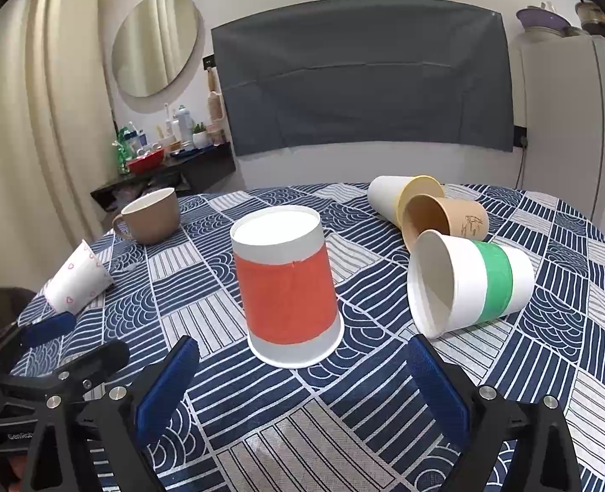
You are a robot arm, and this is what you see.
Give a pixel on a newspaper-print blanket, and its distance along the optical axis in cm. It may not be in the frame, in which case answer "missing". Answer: missing
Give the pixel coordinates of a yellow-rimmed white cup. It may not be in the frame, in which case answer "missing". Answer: (402,193)
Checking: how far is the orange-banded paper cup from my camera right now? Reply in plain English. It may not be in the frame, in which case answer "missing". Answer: The depth is 14.2 centimeters.
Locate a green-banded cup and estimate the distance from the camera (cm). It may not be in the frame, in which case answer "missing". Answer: (468,281), 13.2 centimeters
